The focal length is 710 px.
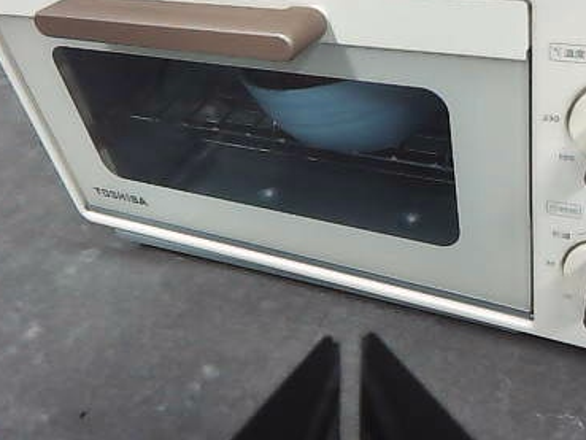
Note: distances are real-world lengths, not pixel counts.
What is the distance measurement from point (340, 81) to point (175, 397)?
191 millimetres

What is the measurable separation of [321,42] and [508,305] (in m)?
0.154

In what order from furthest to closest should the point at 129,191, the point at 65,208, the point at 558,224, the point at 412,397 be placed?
1. the point at 65,208
2. the point at 129,191
3. the point at 558,224
4. the point at 412,397

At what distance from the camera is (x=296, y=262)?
400 mm

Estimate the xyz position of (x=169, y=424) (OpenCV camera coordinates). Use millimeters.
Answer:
(-62, 103, 374)

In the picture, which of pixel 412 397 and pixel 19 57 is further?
pixel 19 57

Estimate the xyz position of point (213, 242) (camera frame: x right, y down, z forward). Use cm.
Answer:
(-4.7, 1.3, 42.8)

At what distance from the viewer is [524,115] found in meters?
0.261

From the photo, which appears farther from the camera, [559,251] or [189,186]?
[189,186]

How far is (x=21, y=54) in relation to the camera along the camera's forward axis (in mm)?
398

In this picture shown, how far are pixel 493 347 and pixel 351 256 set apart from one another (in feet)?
0.285

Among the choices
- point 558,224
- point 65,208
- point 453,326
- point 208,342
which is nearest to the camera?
point 558,224

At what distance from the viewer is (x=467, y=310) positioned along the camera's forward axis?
1.153 ft

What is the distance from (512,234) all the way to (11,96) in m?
0.540

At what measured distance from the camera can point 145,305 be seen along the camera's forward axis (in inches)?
17.41

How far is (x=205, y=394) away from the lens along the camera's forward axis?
383 millimetres

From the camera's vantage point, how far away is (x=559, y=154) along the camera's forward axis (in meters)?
0.262

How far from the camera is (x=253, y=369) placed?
0.389m

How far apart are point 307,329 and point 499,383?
0.108 metres

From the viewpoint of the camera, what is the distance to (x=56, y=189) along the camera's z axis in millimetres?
557

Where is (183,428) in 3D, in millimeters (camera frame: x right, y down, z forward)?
(-54, 104, 371)

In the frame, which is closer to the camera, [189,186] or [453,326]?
[453,326]

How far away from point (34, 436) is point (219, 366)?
0.099 metres
